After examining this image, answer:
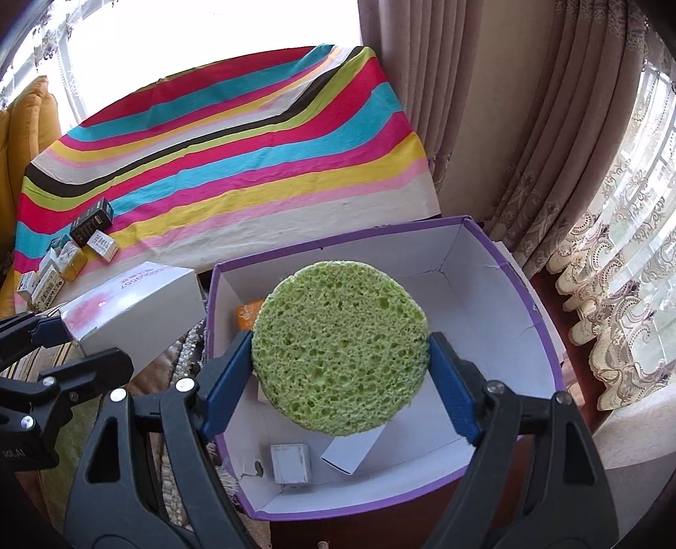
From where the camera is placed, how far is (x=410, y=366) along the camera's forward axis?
0.331ft

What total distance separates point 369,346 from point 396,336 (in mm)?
12

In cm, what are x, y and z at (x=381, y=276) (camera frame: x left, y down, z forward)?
(-1.7, 0.6, 11.5)

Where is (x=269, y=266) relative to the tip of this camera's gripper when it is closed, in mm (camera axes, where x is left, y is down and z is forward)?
(77, -33, 138)

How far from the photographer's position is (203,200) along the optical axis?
0.316 m

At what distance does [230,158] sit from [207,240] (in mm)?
184

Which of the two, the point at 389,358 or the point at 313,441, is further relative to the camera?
the point at 313,441

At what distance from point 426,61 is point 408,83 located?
92 mm

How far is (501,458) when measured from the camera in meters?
0.040

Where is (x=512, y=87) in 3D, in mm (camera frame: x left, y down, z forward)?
(-506, -520, 512)

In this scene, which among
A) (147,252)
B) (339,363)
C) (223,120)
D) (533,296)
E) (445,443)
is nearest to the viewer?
(339,363)

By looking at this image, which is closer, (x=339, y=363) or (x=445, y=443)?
(x=339, y=363)

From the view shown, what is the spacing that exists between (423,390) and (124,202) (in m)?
0.545

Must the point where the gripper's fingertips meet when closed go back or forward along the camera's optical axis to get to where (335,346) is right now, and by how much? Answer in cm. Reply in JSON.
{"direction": "back", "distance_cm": 2.6}

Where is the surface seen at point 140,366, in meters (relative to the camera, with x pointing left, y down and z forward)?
(0.099, 0.051, 0.091)

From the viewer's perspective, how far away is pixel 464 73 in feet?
1.503

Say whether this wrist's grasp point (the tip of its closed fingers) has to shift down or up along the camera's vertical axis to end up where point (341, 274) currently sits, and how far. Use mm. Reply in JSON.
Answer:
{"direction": "up", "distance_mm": 31}

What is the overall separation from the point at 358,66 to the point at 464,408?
1.638 feet

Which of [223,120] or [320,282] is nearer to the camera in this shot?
[320,282]

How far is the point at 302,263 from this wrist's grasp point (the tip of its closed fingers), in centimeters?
16.0

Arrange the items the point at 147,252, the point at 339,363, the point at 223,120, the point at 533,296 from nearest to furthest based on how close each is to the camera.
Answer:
the point at 339,363 → the point at 147,252 → the point at 533,296 → the point at 223,120

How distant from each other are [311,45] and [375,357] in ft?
2.579

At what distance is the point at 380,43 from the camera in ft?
1.176

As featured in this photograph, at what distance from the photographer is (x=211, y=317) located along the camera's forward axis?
211 mm

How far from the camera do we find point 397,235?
11.18 inches

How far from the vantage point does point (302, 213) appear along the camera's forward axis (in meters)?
0.296

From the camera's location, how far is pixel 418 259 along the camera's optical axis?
335mm
